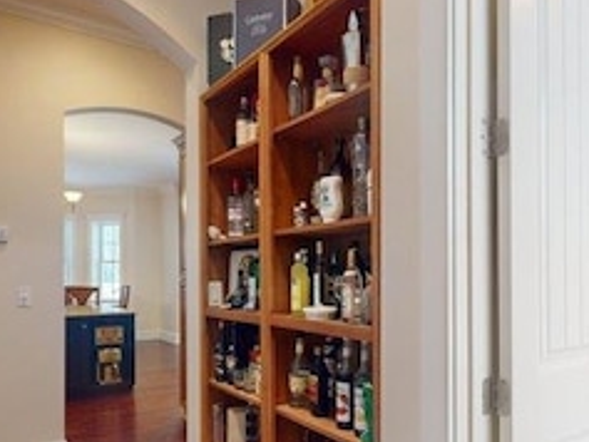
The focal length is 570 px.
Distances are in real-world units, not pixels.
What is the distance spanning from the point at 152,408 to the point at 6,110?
9.01ft

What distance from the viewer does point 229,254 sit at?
2.60m

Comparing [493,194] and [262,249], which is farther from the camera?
[262,249]

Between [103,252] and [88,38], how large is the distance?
6856 mm

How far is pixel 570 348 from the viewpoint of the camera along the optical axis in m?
1.36

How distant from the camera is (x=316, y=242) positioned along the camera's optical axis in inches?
81.7

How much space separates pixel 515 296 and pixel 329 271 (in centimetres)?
83

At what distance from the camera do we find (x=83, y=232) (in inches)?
397

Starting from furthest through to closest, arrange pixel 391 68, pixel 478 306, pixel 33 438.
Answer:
pixel 33 438 → pixel 391 68 → pixel 478 306

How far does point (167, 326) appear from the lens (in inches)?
394

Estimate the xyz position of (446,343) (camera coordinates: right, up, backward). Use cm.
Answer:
(34, -28, -122)

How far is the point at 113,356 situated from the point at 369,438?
4656 mm

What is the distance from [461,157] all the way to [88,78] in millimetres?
3066

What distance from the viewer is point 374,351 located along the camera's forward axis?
1.49 meters

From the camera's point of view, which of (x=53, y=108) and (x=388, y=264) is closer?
(x=388, y=264)

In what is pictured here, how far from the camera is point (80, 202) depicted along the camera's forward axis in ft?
32.8

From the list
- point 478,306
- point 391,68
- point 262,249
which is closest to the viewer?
point 478,306

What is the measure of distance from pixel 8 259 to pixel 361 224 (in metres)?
2.59

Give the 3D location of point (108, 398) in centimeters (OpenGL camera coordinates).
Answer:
(-171, -170, -543)

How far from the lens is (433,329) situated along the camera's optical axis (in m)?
1.26

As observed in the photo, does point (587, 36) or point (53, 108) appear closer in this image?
point (587, 36)

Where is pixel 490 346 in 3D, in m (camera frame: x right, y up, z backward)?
(0.46, -0.29, -1.26)

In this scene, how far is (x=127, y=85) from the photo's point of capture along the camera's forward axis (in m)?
3.90
